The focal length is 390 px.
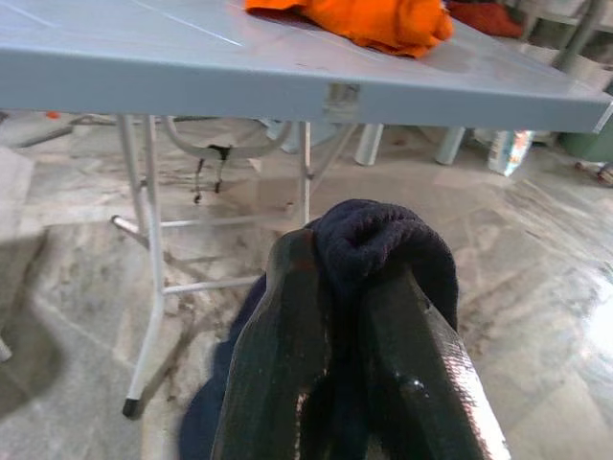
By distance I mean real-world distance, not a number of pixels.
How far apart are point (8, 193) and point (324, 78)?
4.090ft

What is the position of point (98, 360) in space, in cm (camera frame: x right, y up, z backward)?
(-47.5, -29.0, -85.8)

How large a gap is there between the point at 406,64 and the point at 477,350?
91.1cm

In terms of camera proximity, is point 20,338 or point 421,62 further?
point 20,338

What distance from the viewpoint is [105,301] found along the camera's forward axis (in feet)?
3.146

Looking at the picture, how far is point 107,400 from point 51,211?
24.70 inches

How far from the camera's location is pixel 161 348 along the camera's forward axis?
89.5cm

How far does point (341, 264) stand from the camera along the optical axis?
0.069 metres

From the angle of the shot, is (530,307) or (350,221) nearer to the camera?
(350,221)

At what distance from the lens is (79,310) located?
0.933m

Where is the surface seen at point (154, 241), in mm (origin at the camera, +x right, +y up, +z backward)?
(-326, -24, -802)

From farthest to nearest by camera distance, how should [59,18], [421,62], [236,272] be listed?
[236,272] > [421,62] > [59,18]

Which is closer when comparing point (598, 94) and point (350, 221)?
point (350, 221)

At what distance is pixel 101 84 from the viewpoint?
28.5 centimetres

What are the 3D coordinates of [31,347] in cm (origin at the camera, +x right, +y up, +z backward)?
(-62.4, -26.1, -85.8)

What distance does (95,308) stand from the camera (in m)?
0.943

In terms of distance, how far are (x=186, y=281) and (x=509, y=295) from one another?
0.995 meters

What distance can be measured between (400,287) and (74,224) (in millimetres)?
1261

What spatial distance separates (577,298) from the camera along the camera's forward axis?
131.1 cm

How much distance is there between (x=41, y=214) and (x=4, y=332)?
1.257ft

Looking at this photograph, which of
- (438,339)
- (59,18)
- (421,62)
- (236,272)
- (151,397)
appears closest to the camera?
(438,339)

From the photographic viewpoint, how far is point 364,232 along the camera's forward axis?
0.074m

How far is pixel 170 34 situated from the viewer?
34.5 centimetres
